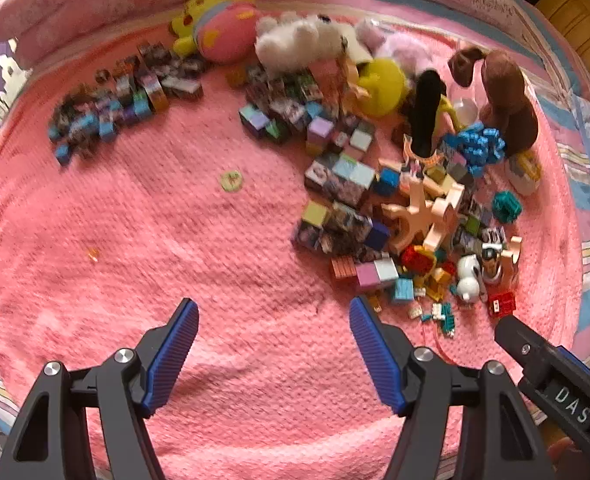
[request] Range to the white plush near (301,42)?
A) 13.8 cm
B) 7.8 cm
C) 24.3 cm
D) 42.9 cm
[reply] C
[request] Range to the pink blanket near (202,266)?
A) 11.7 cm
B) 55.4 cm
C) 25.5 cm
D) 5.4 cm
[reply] C
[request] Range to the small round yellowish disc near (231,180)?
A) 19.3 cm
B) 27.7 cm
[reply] B
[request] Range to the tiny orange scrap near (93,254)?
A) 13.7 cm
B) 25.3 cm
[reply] B
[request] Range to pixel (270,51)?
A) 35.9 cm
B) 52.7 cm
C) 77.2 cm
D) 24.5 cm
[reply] D
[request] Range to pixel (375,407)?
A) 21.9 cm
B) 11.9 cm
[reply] A
